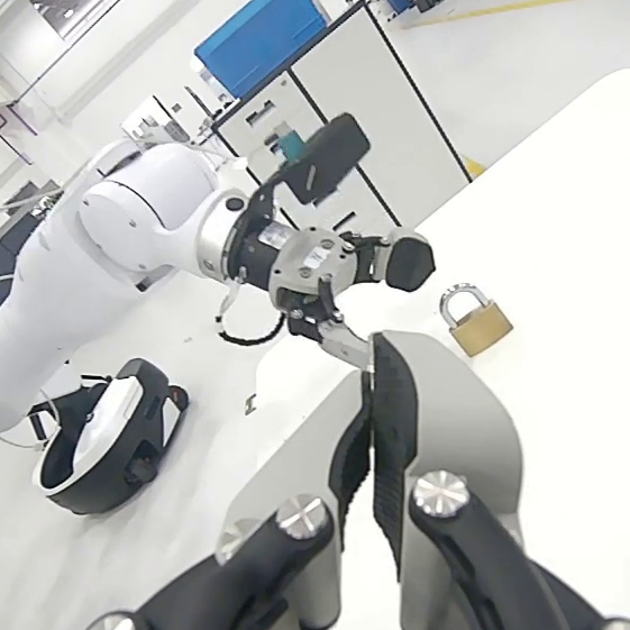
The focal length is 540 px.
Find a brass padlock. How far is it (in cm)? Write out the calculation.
Position in the image: (484, 327)
Opposite edges: (450, 287), (492, 344)
Size in pixels = √((492 - 450)² + (344 - 287)²) = 71 px
Actual size ≈ 5.9 cm
Distance = focal length × actual size / size in pixels = 540 × 5.9 / 71 = 44.9 cm
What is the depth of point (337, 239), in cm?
44.2
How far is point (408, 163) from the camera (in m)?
2.245
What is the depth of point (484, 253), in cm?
54.7
